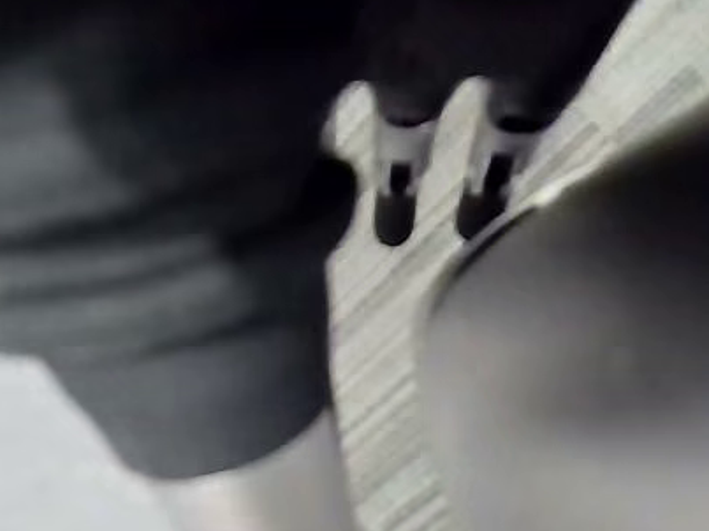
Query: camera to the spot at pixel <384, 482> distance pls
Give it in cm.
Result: 59
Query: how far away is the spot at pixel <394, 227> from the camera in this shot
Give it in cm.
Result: 24
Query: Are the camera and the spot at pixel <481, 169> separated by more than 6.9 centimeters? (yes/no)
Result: Yes.
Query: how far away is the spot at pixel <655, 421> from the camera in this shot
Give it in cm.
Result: 7
